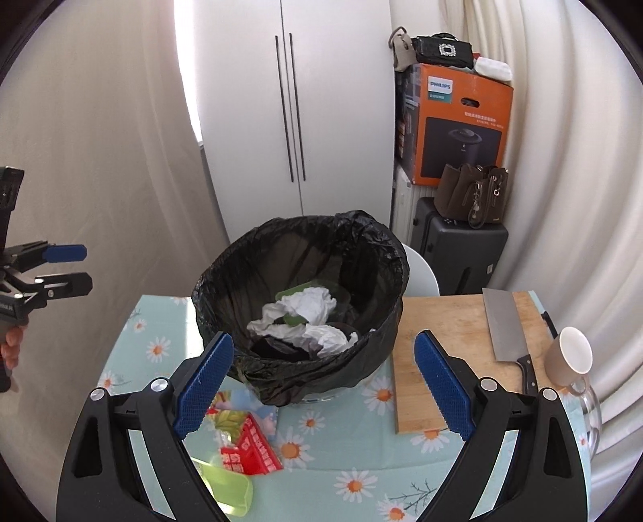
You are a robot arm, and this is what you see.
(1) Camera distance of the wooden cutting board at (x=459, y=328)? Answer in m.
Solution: Approx. 0.382 m.
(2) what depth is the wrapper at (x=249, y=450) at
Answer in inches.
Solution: Approx. 10.0 in.
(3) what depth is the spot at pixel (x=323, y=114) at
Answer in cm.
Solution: Approx. 101.6 cm.
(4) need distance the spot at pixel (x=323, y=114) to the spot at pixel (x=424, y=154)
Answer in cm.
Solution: Approx. 50.9 cm.
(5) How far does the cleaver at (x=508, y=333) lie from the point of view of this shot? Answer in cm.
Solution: Approx. 34.7 cm.
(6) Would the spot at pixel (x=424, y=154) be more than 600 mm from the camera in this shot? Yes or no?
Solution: Yes.
